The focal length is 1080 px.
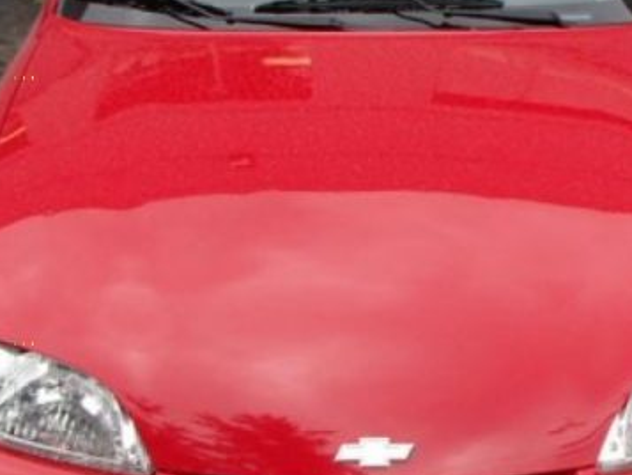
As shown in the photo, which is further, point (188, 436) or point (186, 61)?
point (186, 61)

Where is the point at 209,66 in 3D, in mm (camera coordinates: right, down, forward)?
(-229, -369, 2350)

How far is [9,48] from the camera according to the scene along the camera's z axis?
634 centimetres

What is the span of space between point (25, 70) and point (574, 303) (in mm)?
1391

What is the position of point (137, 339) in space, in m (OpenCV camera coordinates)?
(-0.28, 0.16, 1.69)

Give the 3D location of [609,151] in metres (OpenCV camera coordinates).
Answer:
(0.56, -0.16, 2.03)

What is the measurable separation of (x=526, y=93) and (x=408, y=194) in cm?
46

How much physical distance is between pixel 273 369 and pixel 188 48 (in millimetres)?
1040

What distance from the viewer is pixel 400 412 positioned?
5.23 feet

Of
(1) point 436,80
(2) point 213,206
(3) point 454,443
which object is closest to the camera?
(3) point 454,443

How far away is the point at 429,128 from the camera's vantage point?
2.09 meters

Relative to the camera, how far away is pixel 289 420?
1604 millimetres

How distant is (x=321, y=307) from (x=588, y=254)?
0.46 meters

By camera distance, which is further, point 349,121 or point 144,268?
point 349,121

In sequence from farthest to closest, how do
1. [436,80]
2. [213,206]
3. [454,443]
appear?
[436,80], [213,206], [454,443]

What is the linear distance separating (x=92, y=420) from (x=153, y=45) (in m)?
1.06

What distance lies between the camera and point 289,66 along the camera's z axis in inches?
91.6

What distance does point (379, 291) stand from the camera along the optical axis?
172 centimetres

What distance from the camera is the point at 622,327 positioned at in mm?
1682

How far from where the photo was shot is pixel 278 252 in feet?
5.89

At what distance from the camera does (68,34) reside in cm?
259

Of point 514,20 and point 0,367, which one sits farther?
point 514,20

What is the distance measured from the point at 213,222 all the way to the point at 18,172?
419 millimetres
